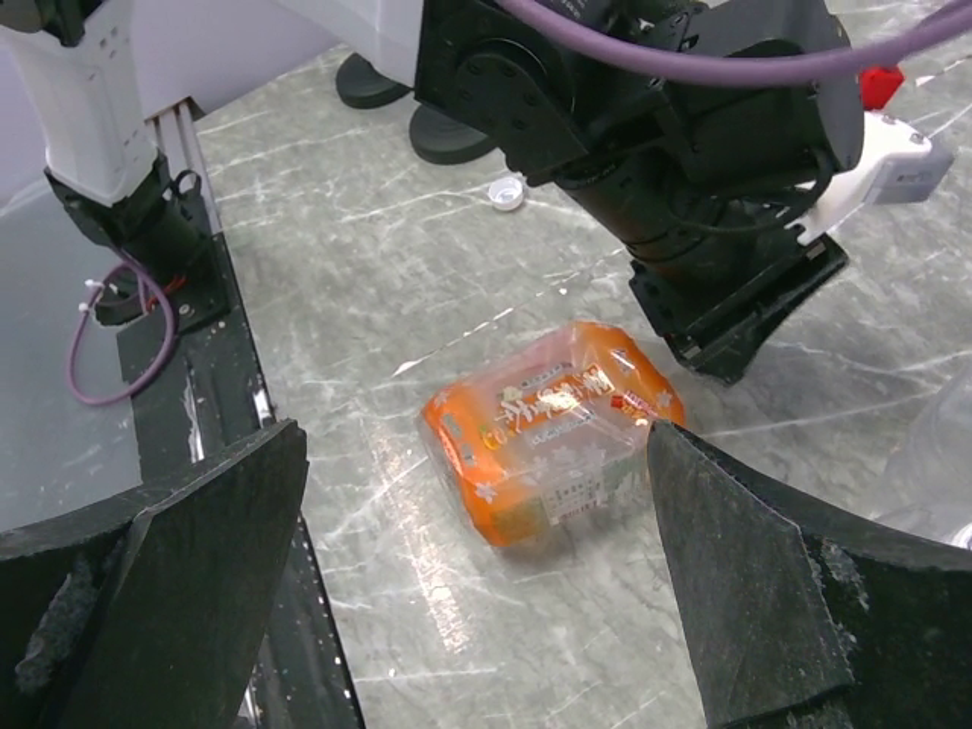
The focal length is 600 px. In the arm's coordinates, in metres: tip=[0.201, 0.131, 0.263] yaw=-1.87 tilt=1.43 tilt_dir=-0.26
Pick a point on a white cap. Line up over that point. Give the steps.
White cap: pixel (508, 193)
Where the gripper would land: (590, 606)
Error right in the image ≈ -0.048 m
Error up in the image ≈ 0.355 m
Image right, in the arm's axes = (cos(yaw), sin(yaw)) = (cos(-1.87), sin(-1.87)) = (-0.295, -0.956)
Image up, in the arm's axes = (-sin(yaw), cos(yaw)) = (0.956, -0.295)
Move = error right × image right + error up × image up = -0.048 × (-0.295, -0.956) + 0.355 × (0.956, -0.295) = (0.354, -0.059) m
Goal = tip + move = (0.201, 0.131) + (0.354, -0.059) = (0.555, 0.072) m
Distance to move = √(0.354² + (-0.059)²) = 0.359 m
Already lined up (within 0.02 m)? 0.359 ≥ 0.02, so no
